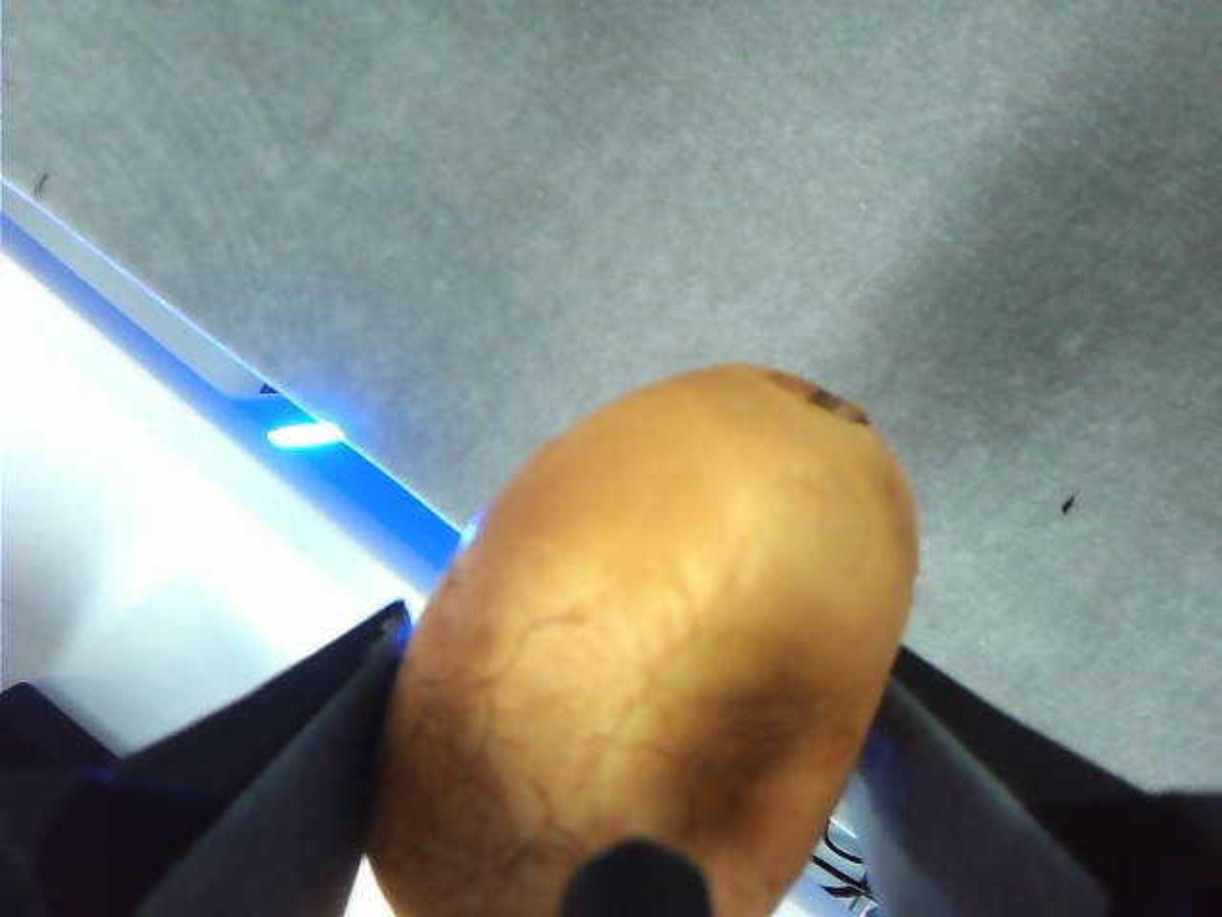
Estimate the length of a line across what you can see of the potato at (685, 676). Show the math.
Physical span ≈ 5.0 cm
Endpoints: (440, 590), (861, 739)
Span in the image = √((861 − 440)² + (739 − 590)²) = 447 px
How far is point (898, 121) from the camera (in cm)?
25.4
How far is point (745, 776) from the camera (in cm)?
8.5
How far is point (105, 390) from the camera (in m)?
0.30
